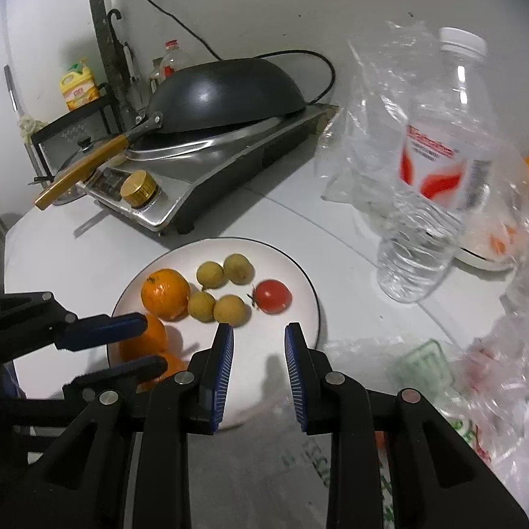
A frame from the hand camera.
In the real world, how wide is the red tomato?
A grasp on the red tomato requires a jaw opening of about 3.1 cm.
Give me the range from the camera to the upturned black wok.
The upturned black wok has a depth from the camera of 30.6 cm.
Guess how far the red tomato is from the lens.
Looking through the camera, the red tomato is about 19.8 cm away.
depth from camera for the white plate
The photo places the white plate at a depth of 20.0 cm.
